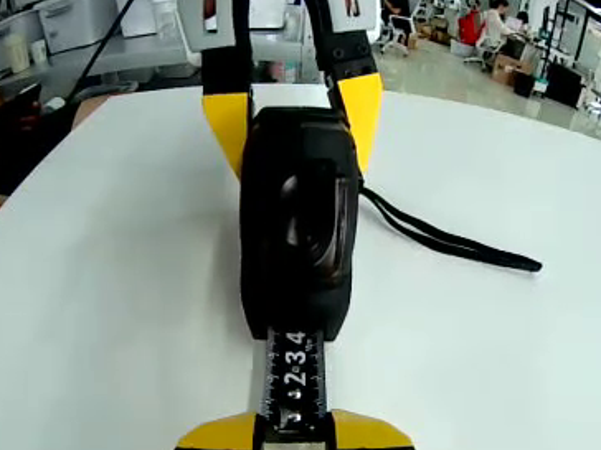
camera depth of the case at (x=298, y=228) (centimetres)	12.7
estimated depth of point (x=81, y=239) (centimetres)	19.9
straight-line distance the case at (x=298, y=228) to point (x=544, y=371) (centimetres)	15.1
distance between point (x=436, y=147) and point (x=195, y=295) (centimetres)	26.3
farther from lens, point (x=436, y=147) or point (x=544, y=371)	point (x=436, y=147)
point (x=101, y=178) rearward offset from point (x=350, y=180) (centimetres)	12.4
